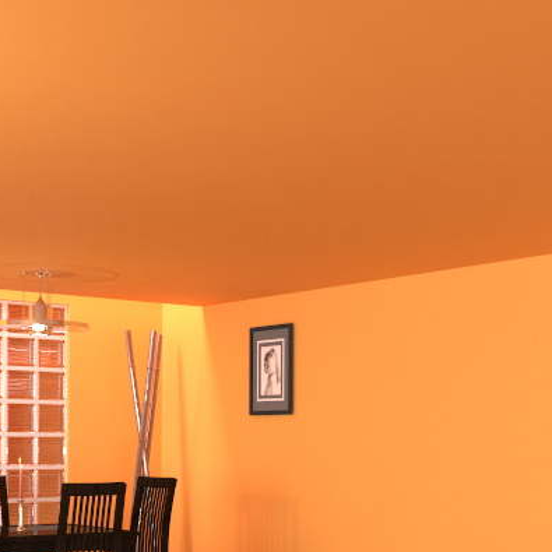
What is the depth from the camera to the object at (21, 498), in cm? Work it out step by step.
Edges: (20, 462), (22, 527)
Actual size parallel to the image plane: about 28.6 cm
Apparent size = sqrt((22 - 20)^2 + (527 - 462)^2) = 65 px
Focal length: about 1240 px
Distance from the camera = focal length * actual size / apparent size = 1240 * 28.6 / 65 = 545.6 cm
